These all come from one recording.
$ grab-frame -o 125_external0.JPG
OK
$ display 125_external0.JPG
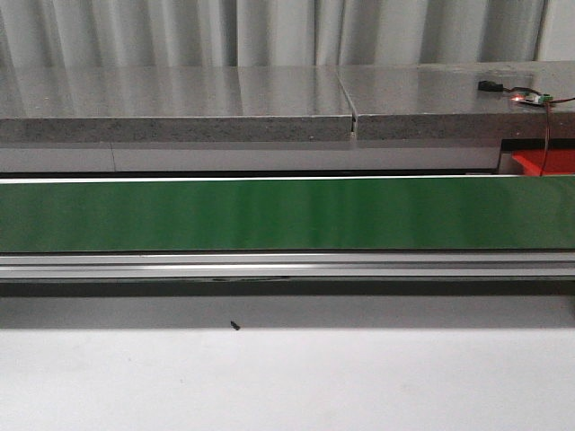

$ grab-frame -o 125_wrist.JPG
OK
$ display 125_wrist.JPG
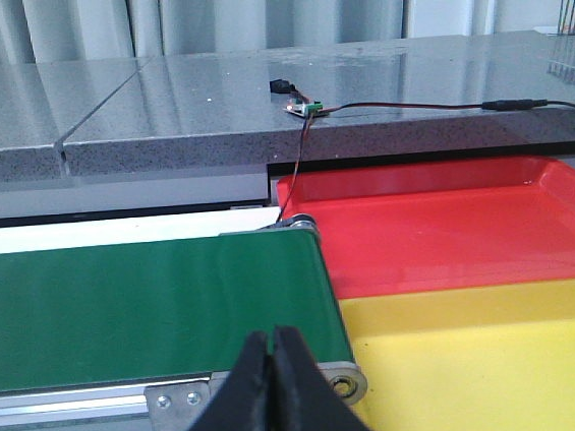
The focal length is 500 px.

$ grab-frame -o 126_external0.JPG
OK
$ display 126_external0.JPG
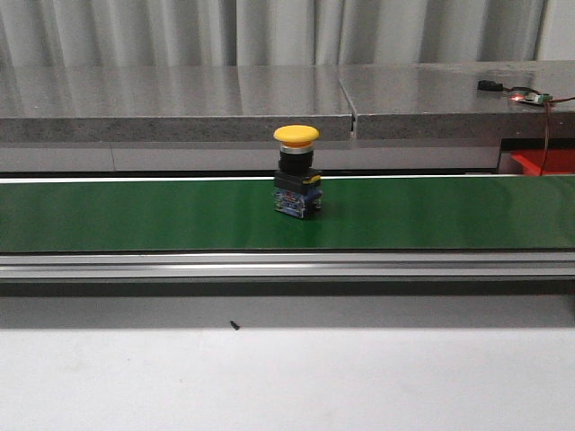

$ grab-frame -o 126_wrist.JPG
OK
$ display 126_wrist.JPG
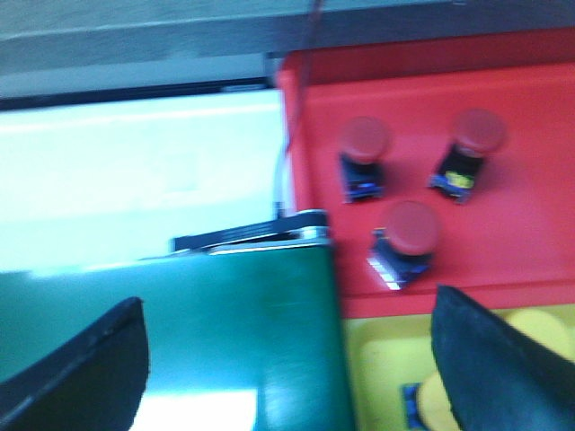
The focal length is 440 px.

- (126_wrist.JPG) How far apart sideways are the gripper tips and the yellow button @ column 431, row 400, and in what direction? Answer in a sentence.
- In the left-right direction, the yellow button @ column 431, row 400 is displaced from the claw by 7.5 cm to the right.
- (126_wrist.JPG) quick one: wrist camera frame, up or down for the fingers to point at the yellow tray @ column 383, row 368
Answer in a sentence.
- To point right at the yellow tray @ column 383, row 368, the image-frame shift for the gripper is down.
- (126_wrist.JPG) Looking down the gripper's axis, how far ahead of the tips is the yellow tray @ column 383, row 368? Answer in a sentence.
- The approach-axis offset between the TCP and the yellow tray @ column 383, row 368 is 15.9 cm.
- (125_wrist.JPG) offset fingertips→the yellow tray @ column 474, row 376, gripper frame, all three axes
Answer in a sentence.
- Getting the fingertips onto the yellow tray @ column 474, row 376 requires moving 13.4 cm to the right, 13.8 cm down and 18.5 cm forward.
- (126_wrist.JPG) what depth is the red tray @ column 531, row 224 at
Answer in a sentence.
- The red tray @ column 531, row 224 sits 35.8 cm from the camera.
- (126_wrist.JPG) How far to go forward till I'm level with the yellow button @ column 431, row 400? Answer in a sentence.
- Along the tool axis, the yellow button @ column 431, row 400 sits beyond the tool tip by 9.1 cm.
